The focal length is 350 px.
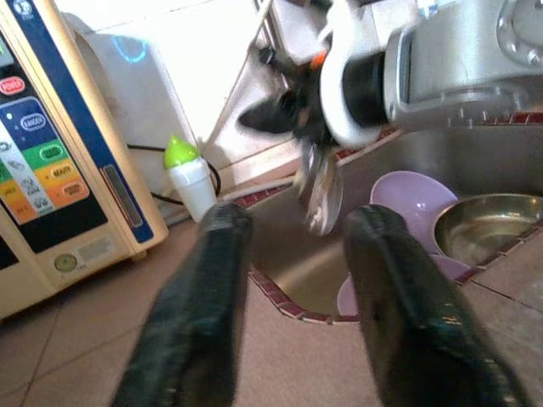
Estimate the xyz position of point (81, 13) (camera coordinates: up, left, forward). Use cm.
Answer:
(24.8, 25.1, 44.0)

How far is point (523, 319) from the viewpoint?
0.18 metres

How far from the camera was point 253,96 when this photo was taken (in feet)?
1.82

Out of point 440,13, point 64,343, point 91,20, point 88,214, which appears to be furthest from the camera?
point 91,20

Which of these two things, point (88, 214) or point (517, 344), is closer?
point (517, 344)

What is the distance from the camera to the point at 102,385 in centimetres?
23.0

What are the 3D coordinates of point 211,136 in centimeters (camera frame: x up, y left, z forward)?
(10.6, 9.8, 53.7)

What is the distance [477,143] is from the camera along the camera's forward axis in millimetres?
516

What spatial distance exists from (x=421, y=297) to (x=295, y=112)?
194 millimetres

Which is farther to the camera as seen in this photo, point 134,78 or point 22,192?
point 134,78

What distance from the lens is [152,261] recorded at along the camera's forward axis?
0.39 m

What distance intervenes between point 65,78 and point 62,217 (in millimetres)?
130

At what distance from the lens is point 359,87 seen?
198mm

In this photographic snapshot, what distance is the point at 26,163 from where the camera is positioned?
30.9 cm

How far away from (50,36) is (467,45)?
33.3 centimetres

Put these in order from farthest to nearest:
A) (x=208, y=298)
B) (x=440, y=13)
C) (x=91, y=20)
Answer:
(x=91, y=20) → (x=440, y=13) → (x=208, y=298)

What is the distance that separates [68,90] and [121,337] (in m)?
0.23

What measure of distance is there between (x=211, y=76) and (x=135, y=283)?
33.0cm

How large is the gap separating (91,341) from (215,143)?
1.119 ft

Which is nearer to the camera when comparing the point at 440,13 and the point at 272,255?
the point at 440,13

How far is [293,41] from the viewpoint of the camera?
56.7 centimetres

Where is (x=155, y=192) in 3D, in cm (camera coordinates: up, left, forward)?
(1.9, 17.8, 51.5)

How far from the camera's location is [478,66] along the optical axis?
6.01 inches
